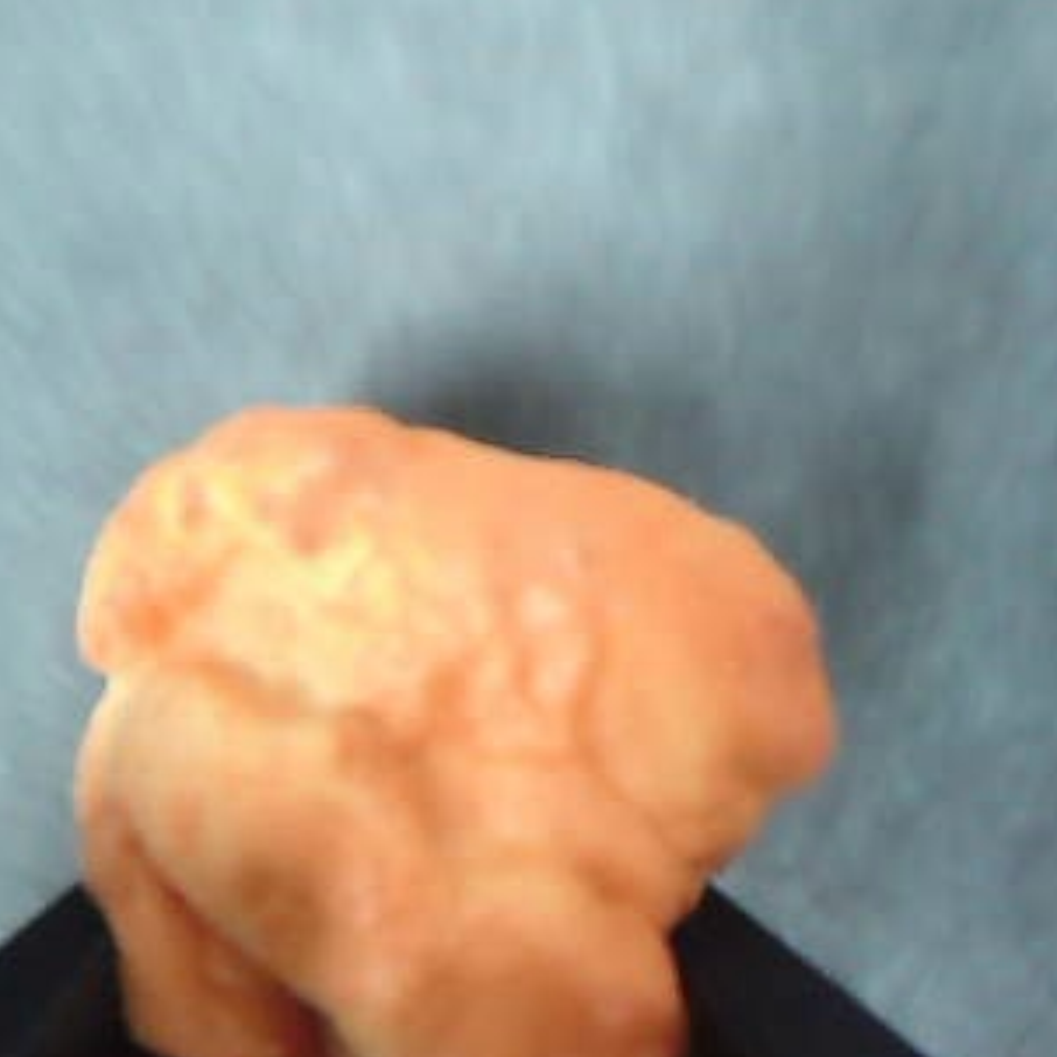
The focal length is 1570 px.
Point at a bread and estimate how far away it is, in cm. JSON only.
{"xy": [428, 733], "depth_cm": 9.2}
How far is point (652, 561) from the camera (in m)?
0.099
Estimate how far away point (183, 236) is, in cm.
15.5
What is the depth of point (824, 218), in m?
0.149
